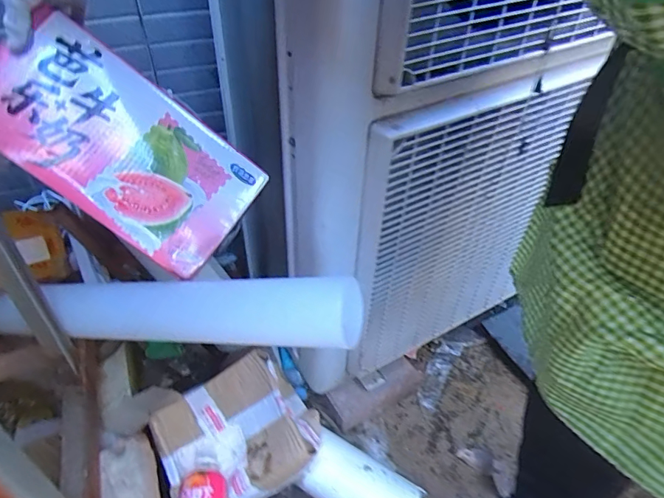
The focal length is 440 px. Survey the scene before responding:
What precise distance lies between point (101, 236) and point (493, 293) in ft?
2.69

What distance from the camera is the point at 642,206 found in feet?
1.26

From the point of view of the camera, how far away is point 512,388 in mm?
1002

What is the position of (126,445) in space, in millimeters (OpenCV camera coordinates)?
(-292, 279, 595)

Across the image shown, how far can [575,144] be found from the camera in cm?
40.4

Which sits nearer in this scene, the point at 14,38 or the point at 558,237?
the point at 558,237

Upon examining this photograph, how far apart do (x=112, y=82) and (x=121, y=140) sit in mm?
71

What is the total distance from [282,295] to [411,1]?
13.20 inches

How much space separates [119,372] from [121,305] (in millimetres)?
257

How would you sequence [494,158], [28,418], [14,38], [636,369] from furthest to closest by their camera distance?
[28,418] > [494,158] > [14,38] > [636,369]

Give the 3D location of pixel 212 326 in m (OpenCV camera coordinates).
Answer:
(-0.156, 0.101, 0.557)

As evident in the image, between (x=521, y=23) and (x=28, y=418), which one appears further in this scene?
(x=28, y=418)

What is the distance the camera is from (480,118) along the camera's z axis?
0.60 m

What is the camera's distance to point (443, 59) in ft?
1.66

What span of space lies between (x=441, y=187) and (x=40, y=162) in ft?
1.70

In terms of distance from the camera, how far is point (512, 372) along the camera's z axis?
988mm

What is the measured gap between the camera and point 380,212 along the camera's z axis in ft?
1.97

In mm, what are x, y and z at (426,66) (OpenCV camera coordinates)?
(100, -196, 495)

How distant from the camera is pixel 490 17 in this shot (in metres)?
0.51

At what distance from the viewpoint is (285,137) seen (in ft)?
1.89

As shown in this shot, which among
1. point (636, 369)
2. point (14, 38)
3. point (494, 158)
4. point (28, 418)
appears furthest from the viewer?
point (28, 418)

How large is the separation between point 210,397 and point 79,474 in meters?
0.22

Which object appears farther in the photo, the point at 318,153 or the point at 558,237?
the point at 318,153
